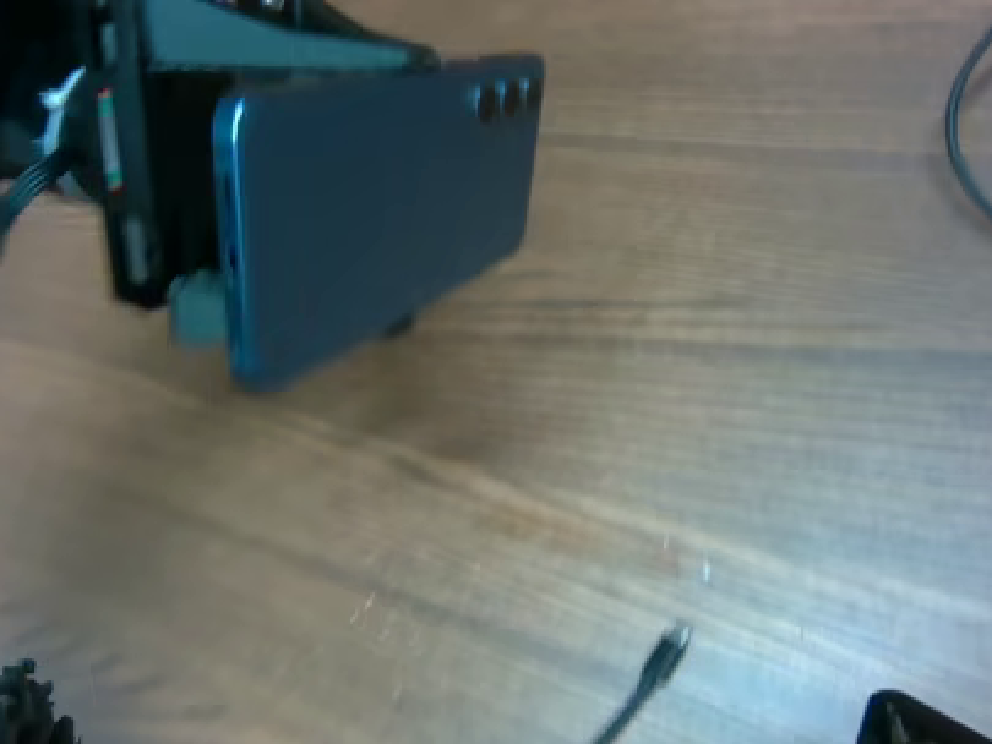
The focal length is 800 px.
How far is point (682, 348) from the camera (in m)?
0.40
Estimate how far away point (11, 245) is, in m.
0.62
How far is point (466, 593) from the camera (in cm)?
39.9
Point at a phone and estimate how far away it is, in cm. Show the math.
Pixel: (373, 167)
Endpoints: (369, 77), (402, 327)
Apparent size = √((402 − 369)² + (327 − 77)²) = 252 px
True size ≈ 7.4 cm
Depth = focal length × true size ÷ apparent size = 800 × 7.4 ÷ 252 = 23.5 cm
